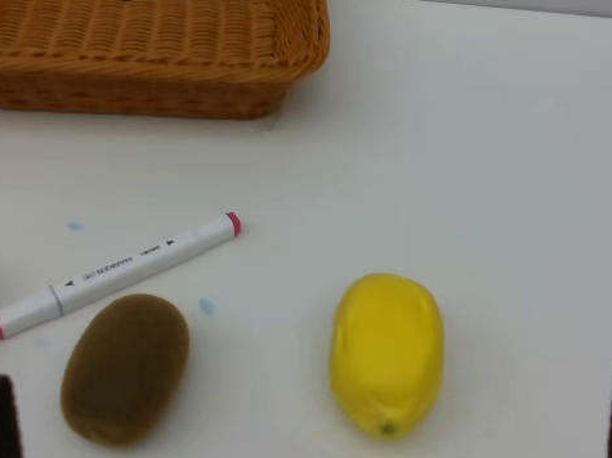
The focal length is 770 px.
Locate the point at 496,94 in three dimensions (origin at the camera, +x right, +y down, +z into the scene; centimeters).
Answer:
(14.6, -10.3, 59.7)

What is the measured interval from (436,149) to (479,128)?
0.145 feet

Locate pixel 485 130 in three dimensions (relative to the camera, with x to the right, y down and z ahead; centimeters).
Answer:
(13.1, -7.2, 56.9)

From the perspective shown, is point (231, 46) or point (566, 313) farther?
point (231, 46)

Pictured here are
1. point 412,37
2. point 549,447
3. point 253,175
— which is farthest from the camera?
point 412,37

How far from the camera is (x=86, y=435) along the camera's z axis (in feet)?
1.198

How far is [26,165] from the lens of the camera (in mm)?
500

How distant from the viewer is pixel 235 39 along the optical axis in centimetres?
60.8

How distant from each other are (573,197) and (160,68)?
0.288 metres

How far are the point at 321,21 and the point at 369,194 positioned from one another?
121 millimetres

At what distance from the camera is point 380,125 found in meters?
0.562

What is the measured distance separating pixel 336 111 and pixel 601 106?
20.5cm

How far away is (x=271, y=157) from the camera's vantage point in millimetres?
529

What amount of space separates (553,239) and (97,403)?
0.991ft

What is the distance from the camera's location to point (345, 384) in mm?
385

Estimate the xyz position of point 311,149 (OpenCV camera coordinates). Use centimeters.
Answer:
(0.4, -5.5, 53.8)

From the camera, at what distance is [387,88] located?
0.590 m

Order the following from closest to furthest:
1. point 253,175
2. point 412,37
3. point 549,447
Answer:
point 549,447
point 253,175
point 412,37

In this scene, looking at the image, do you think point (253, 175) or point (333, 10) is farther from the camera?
point (333, 10)

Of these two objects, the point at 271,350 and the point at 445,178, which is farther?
the point at 445,178

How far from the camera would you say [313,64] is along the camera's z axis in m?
0.496

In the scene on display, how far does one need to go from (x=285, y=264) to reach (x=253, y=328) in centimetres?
5.0

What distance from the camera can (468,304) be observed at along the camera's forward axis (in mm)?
466
